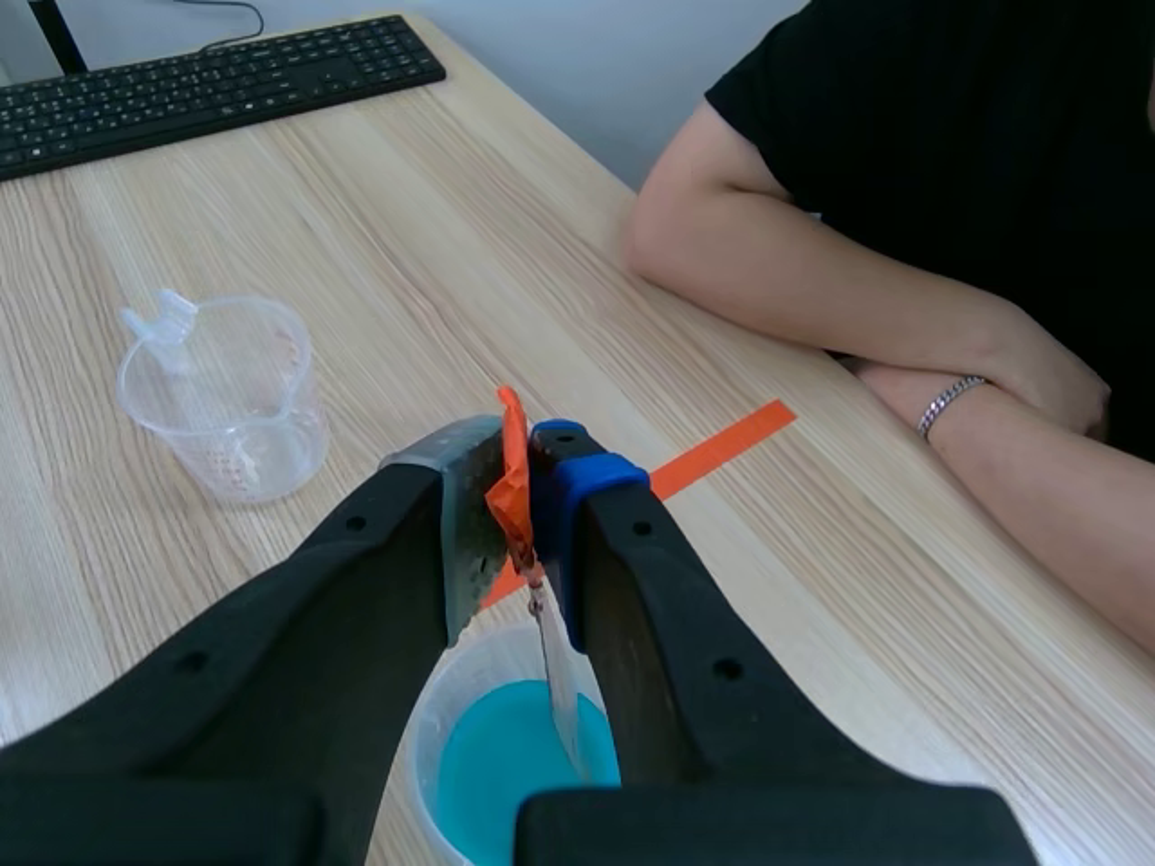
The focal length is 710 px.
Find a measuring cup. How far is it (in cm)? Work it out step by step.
Position in the image: (213, 377)
Opposite edges: (217, 496), (229, 297)
Apparent size = √((229 - 217)² + (496 - 297)²) = 199 px
Real size ≈ 10.8 cm
Depth = focal length · real size / apparent size = 710 · 10.8 / 199 = 38.5 cm
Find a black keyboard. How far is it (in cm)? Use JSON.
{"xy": [110, 112], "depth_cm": 60.3}
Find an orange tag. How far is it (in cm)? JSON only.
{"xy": [508, 500], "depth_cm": 11.1}
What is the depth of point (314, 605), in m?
0.072
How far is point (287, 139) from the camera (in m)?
0.624
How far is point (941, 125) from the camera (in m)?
0.437
